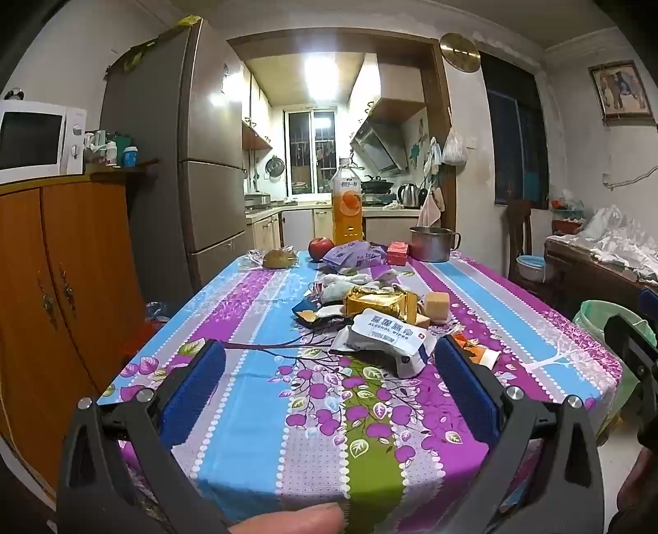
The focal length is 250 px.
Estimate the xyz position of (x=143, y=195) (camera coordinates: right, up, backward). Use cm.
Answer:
(-72.9, 29.4, -74.8)

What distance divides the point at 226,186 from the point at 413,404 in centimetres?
111.8

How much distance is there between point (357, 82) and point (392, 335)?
2.86 metres

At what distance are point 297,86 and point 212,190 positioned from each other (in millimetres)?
2401

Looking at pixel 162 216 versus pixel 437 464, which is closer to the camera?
pixel 437 464

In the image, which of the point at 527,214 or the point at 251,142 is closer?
the point at 527,214

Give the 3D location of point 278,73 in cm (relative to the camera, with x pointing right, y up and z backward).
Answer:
(-55.2, 209.2, -201.5)

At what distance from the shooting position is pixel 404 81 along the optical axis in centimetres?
144.4

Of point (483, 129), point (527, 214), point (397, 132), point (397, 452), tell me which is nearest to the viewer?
point (397, 452)

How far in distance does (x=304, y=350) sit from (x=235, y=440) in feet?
0.53

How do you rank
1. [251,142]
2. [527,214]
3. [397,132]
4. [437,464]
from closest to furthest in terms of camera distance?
[437,464], [527,214], [397,132], [251,142]

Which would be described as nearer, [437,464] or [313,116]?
[437,464]

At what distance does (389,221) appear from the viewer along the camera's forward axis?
1.74m

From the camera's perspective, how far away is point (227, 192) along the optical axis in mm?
1061

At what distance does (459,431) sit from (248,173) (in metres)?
3.48

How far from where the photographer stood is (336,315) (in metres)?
0.36

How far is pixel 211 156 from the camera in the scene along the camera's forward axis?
875 millimetres

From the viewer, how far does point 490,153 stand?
1.36 metres

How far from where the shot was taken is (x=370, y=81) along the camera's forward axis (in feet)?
5.53

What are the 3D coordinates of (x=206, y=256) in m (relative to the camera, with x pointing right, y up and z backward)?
(-0.480, 0.055, -0.889)

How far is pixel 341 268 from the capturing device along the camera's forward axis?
612 millimetres

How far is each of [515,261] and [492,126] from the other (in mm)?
977

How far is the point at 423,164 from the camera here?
6.005 ft
